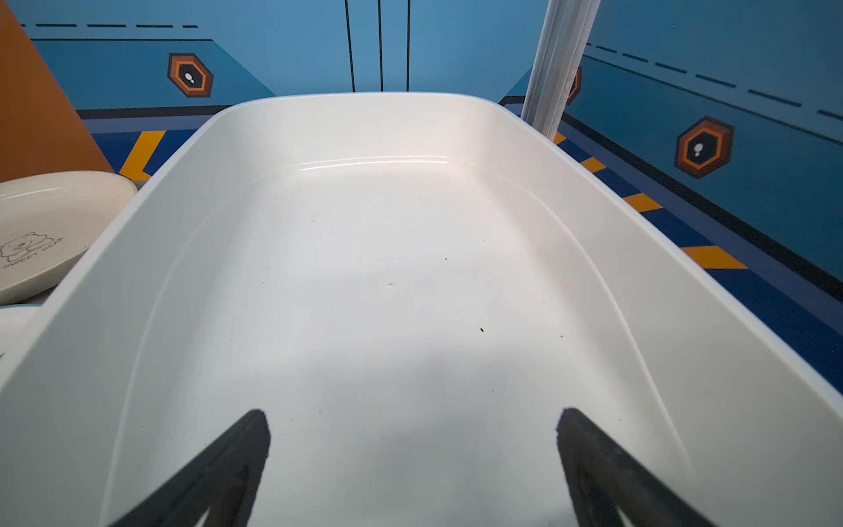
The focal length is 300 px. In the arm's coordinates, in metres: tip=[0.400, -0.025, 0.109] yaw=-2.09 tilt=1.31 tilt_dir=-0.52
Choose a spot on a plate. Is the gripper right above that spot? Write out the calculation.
Plate: at (71, 220)
Spot straight below the gripper: (404, 499)
Gap right in the picture: about -0.355 m
Gap up in the picture: about 0.221 m
Picture right, in the arm's axes = (cos(yaw), sin(yaw)) = (cos(-2.09), sin(-2.09)) = (-0.496, -0.868)
Picture up, in the arm's axes = (-sin(yaw), cos(yaw)) = (0.868, -0.496)
Move = gap right * picture right + gap up * picture up = -0.355 * (-0.496, -0.868) + 0.221 * (0.868, -0.496) = (0.368, 0.199) m
Target = tip + move = (0.400, -0.025) + (0.368, 0.199) = (0.768, 0.174) m
Distance to move = sqrt(0.368^2 + 0.199^2) = 0.418 m
Lined up (within 0.02 m)? 0.418 >= 0.02, so no
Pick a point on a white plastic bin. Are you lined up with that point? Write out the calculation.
White plastic bin: at (370, 268)
Spot straight below the gripper: (404, 499)
Gap right in the picture: about -0.035 m
Gap up in the picture: about 0.163 m
Picture right, in the arm's axes = (cos(yaw), sin(yaw)) = (cos(-2.09), sin(-2.09)) = (-0.496, -0.868)
Picture up, in the arm's axes = (-sin(yaw), cos(yaw)) = (0.868, -0.496)
Move = gap right * picture right + gap up * picture up = -0.035 * (-0.496, -0.868) + 0.163 * (0.868, -0.496) = (0.159, -0.050) m
Target = tip + move = (0.400, -0.025) + (0.159, -0.050) = (0.559, -0.075) m
Distance to move = sqrt(0.159^2 + (-0.050)^2) = 0.167 m
Lined up (within 0.02 m)? 0.167 >= 0.02, so no
